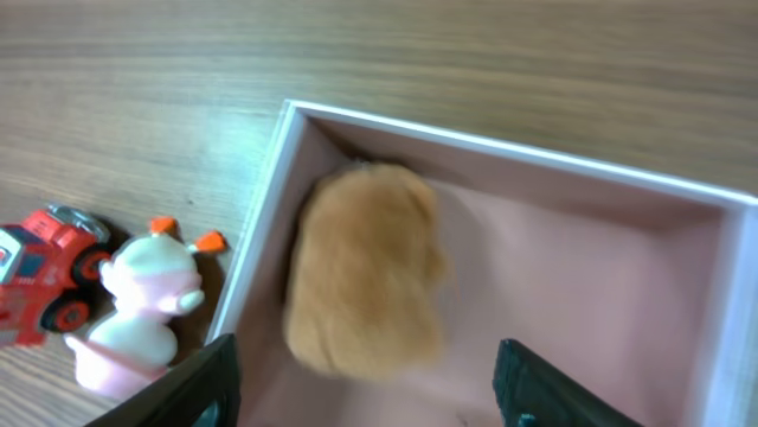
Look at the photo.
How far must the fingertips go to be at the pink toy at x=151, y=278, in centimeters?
Approximately 20.9 centimeters.

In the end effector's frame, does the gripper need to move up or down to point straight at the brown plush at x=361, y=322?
Down.

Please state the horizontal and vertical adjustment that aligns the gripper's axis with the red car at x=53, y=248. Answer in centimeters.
Left: 22.4 centimeters, then down: 6.1 centimeters.

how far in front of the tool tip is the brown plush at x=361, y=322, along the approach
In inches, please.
Approximately 2.3 inches.

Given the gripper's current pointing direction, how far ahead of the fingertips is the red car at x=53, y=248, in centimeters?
Approximately 15.6 centimeters.

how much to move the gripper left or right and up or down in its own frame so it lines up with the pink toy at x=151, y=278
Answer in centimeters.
Left: 14.5 centimeters, then down: 7.0 centimeters.

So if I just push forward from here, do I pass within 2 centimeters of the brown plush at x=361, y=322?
Nope.

